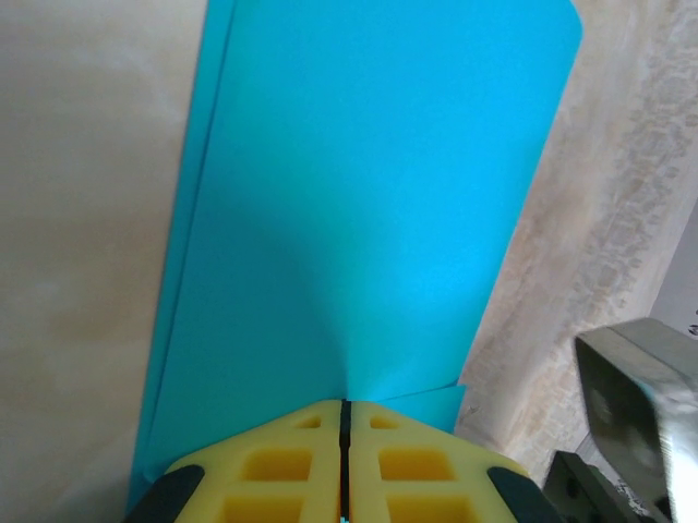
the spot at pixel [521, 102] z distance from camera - 104 mm
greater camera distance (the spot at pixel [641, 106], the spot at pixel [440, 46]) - The spot at pixel [641, 106]
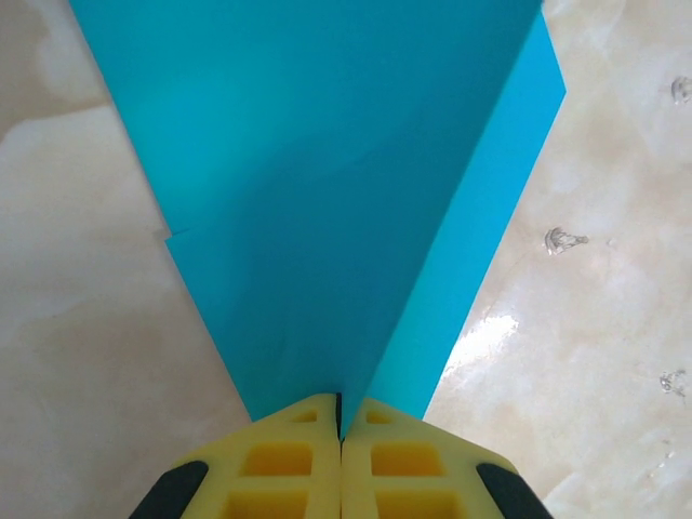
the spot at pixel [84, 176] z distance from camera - 81 mm
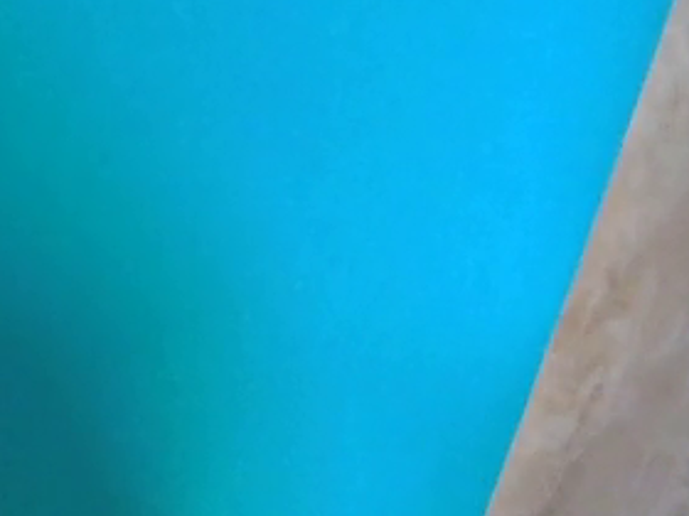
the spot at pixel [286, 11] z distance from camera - 77 mm
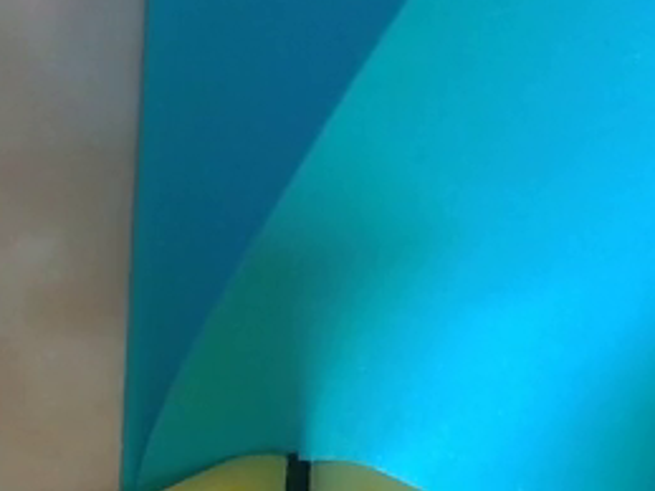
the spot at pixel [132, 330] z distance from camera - 81 mm
